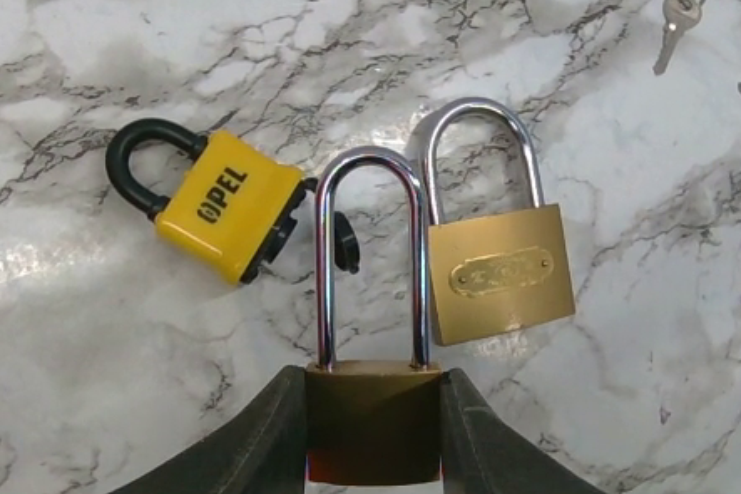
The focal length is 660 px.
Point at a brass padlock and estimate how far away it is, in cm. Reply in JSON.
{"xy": [500, 267], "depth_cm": 27.6}
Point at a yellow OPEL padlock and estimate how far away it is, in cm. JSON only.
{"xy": [228, 215], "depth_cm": 22.4}
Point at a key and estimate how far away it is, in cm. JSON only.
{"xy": [683, 10], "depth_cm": 32.7}
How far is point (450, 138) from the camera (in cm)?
28.4
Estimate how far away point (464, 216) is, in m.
0.287
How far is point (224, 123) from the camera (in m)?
0.250
